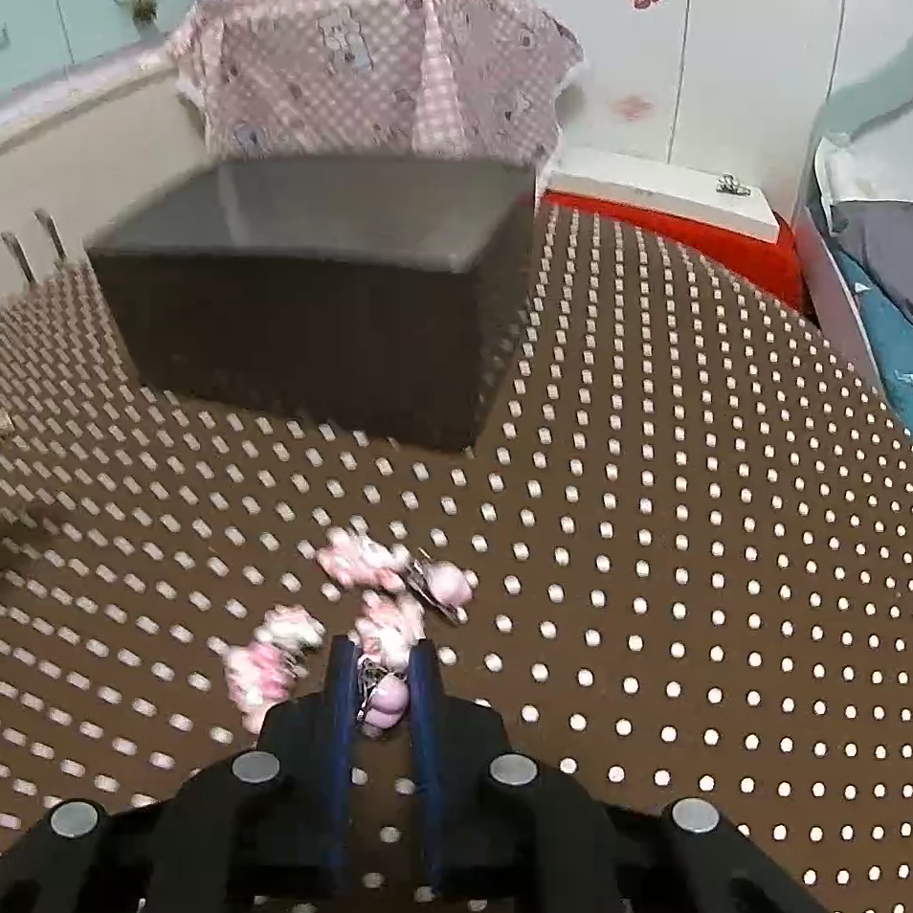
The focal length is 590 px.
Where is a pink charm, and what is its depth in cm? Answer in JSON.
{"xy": [356, 561], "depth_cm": 15.7}
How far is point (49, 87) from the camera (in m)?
0.676
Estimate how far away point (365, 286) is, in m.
0.148
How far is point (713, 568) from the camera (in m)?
0.150
